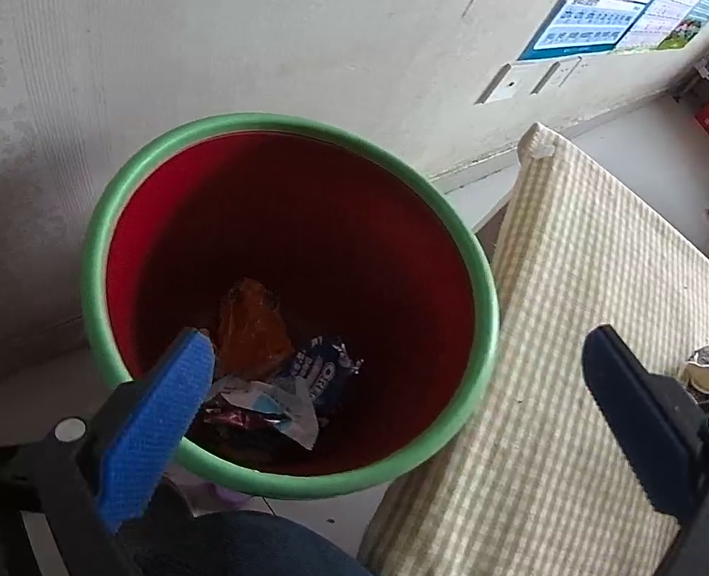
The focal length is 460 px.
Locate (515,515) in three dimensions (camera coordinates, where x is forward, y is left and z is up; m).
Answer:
(0.261, -0.099, -0.154)

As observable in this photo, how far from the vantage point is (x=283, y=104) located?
0.418 metres

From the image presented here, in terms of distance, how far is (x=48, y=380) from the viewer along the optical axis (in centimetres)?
58.0

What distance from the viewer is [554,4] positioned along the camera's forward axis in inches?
19.24

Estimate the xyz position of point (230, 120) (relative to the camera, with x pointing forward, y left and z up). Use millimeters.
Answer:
(280, 84, 108)

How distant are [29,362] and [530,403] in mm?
666

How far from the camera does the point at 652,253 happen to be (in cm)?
42.0

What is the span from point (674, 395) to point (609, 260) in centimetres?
36.2

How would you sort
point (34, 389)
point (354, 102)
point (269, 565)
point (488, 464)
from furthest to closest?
point (34, 389) > point (354, 102) > point (488, 464) > point (269, 565)

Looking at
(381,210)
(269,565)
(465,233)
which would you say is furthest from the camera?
(381,210)

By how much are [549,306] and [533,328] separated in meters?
0.029

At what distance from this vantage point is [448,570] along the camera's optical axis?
0.233 meters

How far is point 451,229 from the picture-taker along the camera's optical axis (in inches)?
11.93

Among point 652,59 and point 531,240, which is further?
point 652,59

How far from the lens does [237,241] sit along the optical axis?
15.87 inches

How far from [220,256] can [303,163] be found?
13.6 centimetres

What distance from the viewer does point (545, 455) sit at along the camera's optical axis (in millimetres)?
286

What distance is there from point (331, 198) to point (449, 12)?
25.1 cm

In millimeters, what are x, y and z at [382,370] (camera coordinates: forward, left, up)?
(395, -23, -72)

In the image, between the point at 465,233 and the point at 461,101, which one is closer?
the point at 465,233

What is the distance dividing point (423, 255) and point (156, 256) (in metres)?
0.203

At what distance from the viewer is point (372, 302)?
1.333ft
